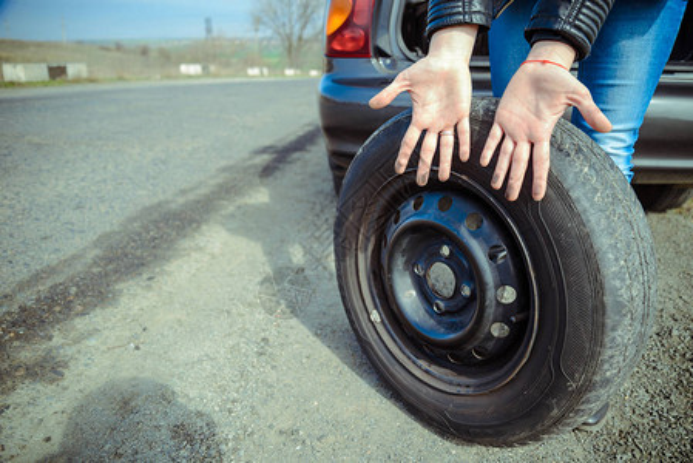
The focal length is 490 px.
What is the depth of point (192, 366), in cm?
101.3
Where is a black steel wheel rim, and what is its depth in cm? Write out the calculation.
Pixel: (448, 283)
Endpoints: (403, 175), (493, 389)
Apparent size = sqrt((493 - 403)^2 + (389 - 175)^2) = 232 px
True size ≈ 38.8 cm
Distance from the camera = focal length * true size / apparent size = 490 * 38.8 / 232 = 81.9 cm
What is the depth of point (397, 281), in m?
0.895
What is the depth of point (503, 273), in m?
0.743
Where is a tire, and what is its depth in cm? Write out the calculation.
Pixel: (496, 284)
Endpoints: (338, 210), (638, 352)
Apparent size = sqrt((638 - 338)^2 + (352 - 210)^2) = 332 px
True size ≈ 49.9 cm
Distance from the camera = focal length * true size / apparent size = 490 * 49.9 / 332 = 73.6 cm
